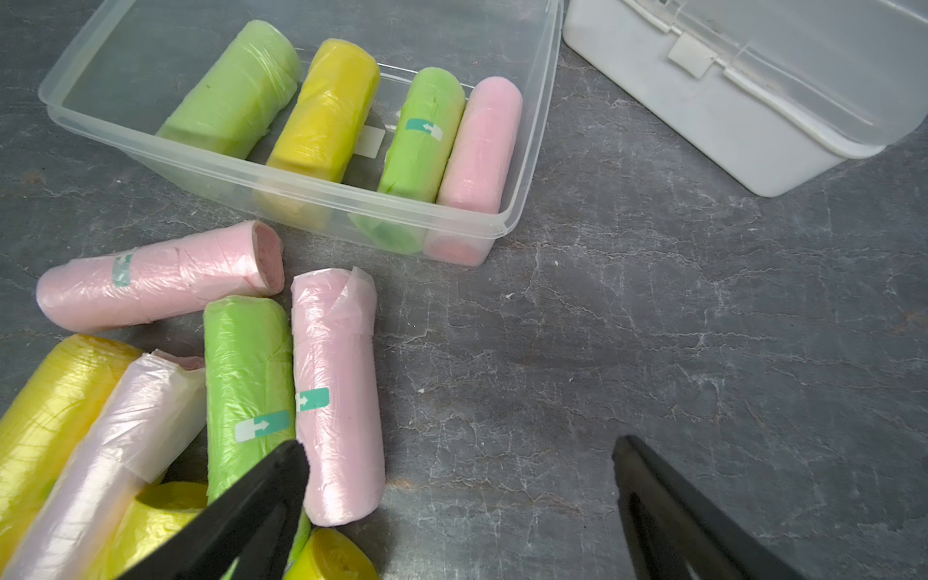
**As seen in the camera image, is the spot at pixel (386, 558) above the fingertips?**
No.

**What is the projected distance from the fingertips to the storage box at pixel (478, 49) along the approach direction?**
34.1 centimeters from the fingertips.

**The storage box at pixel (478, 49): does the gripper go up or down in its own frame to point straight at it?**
To aim directly at the storage box at pixel (478, 49), the end effector must shift, in its own frame, up.

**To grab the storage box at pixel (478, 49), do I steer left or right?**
Should be right.

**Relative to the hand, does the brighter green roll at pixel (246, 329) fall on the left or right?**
Confirmed: left.

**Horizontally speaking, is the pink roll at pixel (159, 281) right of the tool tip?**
No

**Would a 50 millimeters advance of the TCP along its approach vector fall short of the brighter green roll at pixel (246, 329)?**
Yes

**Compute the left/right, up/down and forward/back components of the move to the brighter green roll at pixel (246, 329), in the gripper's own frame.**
Shift 13.3 centimeters to the left, 2.7 centimeters down and 10.5 centimeters forward.

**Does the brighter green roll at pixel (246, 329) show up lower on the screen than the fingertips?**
No.

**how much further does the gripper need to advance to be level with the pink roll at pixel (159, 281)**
I'd say 12.6 centimeters.

